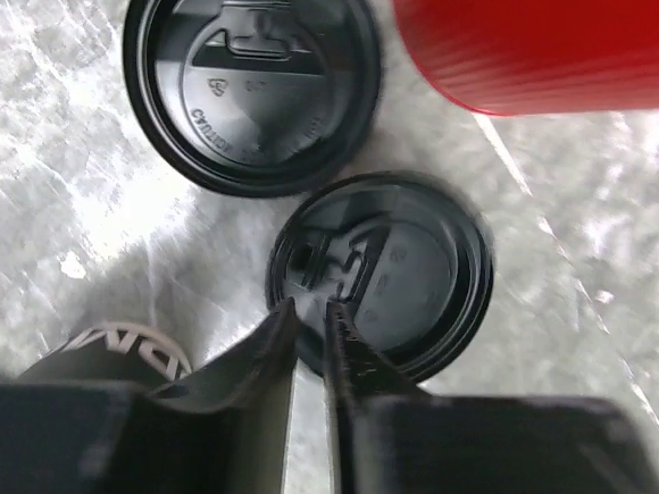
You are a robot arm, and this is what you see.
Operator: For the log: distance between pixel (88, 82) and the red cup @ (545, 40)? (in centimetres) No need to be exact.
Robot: About 16 centimetres apart.
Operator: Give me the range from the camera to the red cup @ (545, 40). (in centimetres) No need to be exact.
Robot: Depth: 11 centimetres.
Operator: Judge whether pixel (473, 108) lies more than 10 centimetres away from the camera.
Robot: Yes
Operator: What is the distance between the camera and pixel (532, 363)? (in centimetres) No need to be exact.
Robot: Depth: 24 centimetres.
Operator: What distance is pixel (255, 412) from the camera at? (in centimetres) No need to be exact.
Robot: I'd say 7 centimetres.
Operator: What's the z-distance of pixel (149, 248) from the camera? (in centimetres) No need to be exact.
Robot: 19 centimetres, roughly.
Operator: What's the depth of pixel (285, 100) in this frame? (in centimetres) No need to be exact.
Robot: 17 centimetres, roughly.
